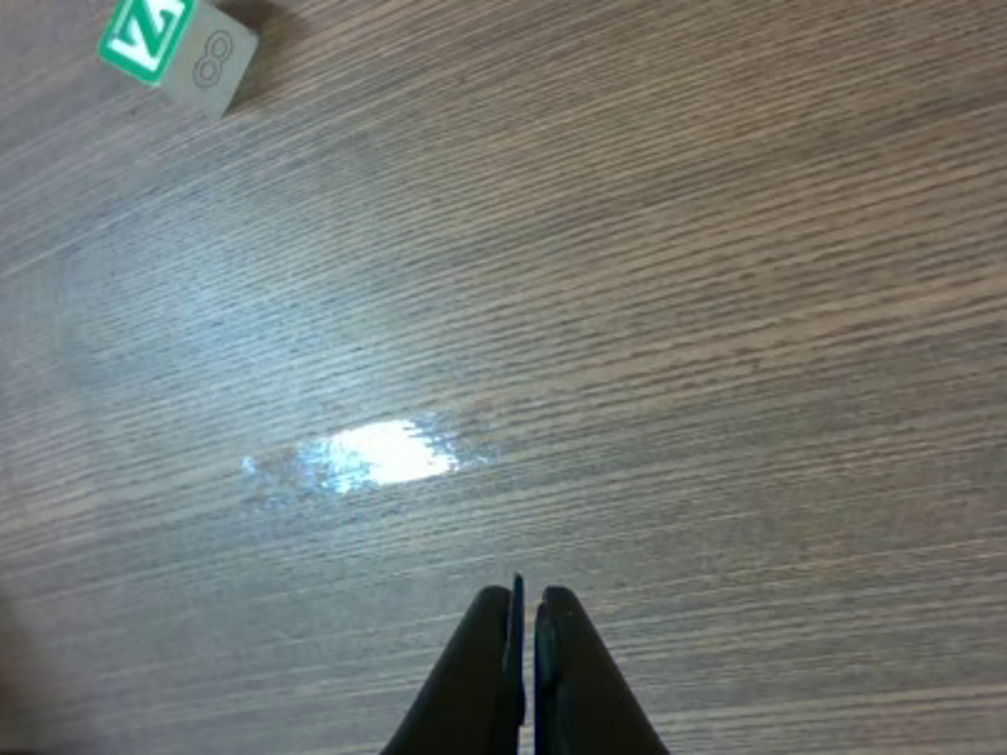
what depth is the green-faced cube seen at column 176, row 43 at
24.8cm
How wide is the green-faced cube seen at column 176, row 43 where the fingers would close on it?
2.9cm
